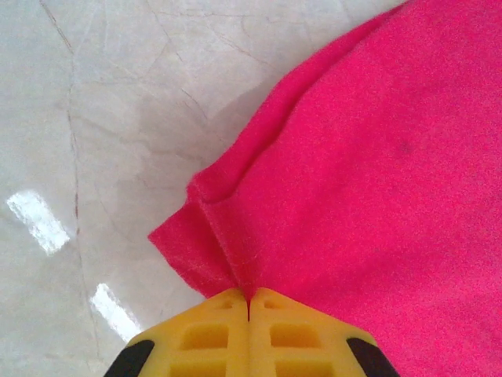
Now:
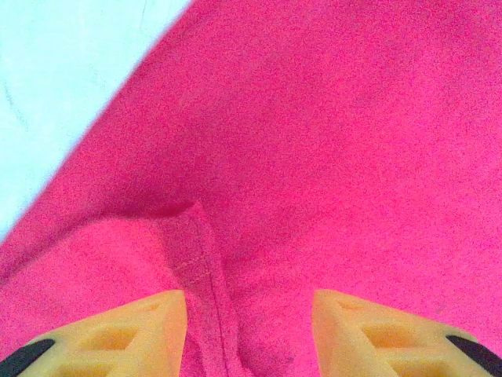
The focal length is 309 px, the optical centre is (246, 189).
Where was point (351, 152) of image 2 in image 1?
out of view
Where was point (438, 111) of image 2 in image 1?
out of view
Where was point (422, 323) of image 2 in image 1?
on the gripper
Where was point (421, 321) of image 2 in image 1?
on the gripper
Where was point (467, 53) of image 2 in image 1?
out of view
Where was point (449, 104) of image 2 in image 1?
out of view
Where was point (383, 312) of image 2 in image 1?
on the gripper
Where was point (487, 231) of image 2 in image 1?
out of view
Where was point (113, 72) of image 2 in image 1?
out of view
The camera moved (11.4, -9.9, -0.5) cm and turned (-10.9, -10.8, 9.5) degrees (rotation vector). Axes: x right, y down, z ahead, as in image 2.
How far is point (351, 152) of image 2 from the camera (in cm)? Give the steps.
Same point in image 1: out of view, so can't triangulate
Depth by eye: about 11.8 cm
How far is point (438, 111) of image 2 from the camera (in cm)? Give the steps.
Same point in image 1: out of view, so can't triangulate
Depth by eye: about 11.5 cm
